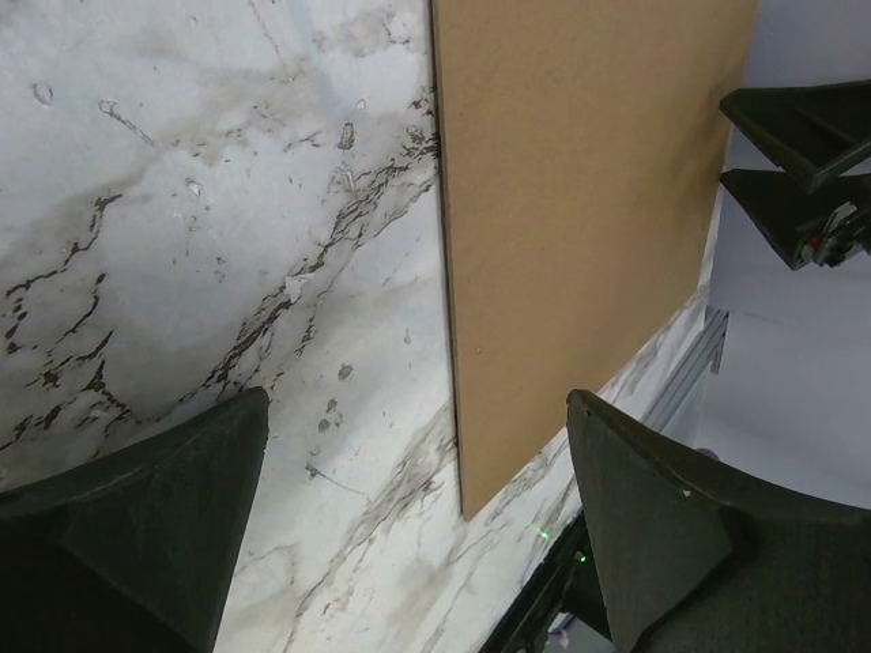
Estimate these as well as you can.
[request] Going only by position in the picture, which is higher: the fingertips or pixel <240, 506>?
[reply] the fingertips
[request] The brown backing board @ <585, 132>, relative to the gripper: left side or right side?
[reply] right
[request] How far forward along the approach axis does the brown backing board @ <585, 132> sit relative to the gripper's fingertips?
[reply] 140 mm
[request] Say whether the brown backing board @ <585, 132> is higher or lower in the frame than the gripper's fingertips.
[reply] higher
